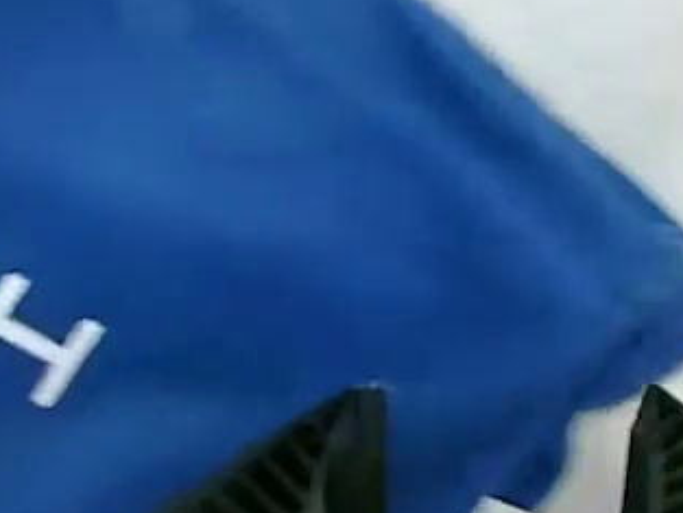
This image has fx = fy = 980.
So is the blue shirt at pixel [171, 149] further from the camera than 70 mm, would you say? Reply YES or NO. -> YES
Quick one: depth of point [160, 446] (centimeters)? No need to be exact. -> That's 16 cm.
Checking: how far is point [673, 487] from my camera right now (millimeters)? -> The depth is 104 mm.
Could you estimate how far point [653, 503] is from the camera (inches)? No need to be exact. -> 4 in, roughly.
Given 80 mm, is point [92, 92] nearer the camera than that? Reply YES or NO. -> NO
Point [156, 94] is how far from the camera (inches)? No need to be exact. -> 6 in from the camera.
